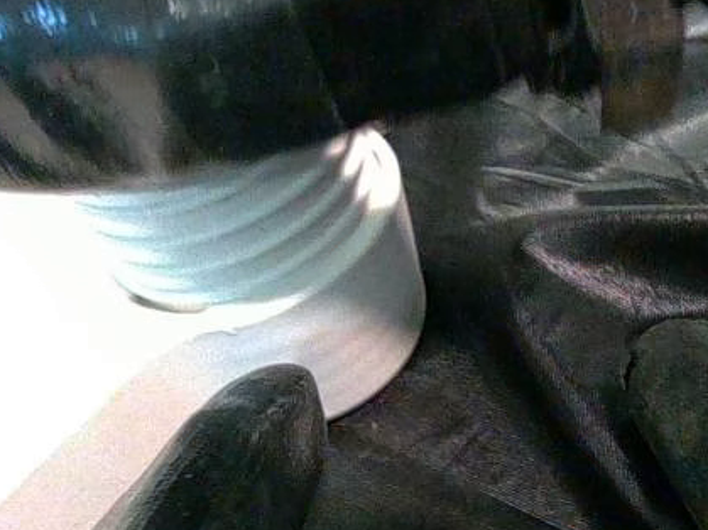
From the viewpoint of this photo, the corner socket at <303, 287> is 0.106 m away.
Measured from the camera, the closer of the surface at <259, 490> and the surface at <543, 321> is the surface at <259, 490>.
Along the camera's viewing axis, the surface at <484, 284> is 0.139 m out.
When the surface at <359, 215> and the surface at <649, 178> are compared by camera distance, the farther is the surface at <649, 178>.
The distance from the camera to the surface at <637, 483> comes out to 0.100 m.
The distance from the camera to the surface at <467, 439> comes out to 0.118 m.
